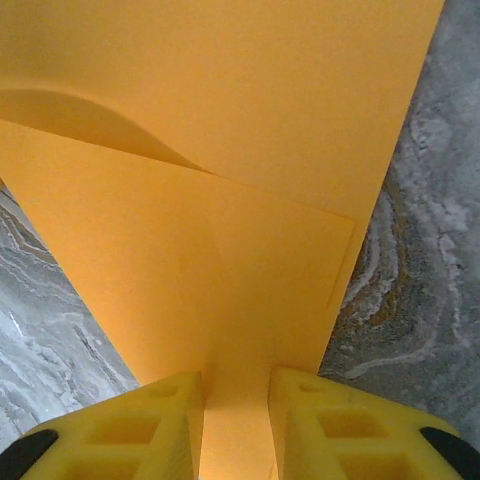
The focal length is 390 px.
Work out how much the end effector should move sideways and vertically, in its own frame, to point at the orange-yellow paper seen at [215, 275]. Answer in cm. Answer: left 0.6; up 2.7
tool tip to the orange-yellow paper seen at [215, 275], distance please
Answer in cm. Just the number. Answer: 2.8
